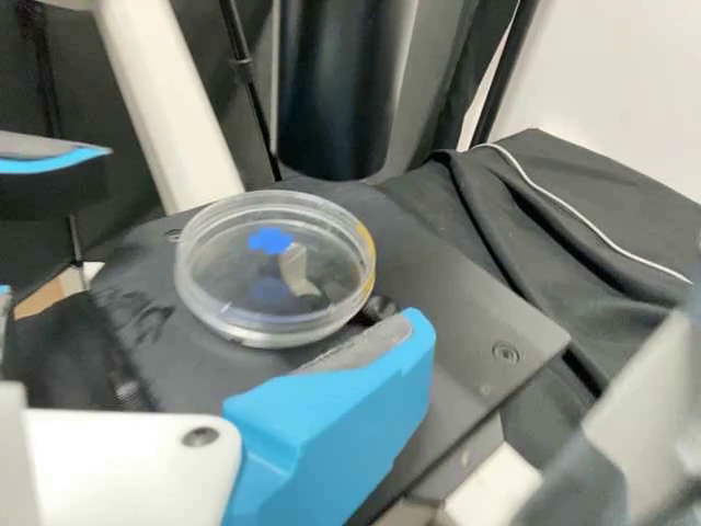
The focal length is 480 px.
**Is point (93, 25) out past 12 inches from the camera? True or false?**
true

**Quick one: depth of point (273, 232)? Roughly is fine.**
Measured from the camera, point (273, 232) is 9 inches away.

**What's the distance from my viewpoint to point (663, 214)? Roughly is fine.**
The camera's distance to point (663, 214) comes out to 30 inches.

